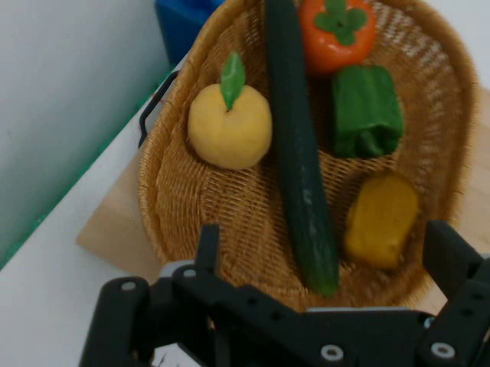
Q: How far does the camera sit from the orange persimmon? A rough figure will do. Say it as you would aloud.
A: forty-five centimetres
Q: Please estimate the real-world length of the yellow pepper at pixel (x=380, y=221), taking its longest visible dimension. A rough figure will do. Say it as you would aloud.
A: eight centimetres
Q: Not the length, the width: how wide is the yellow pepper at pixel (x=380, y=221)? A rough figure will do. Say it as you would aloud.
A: five centimetres
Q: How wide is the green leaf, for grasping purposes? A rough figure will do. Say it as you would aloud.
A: two centimetres
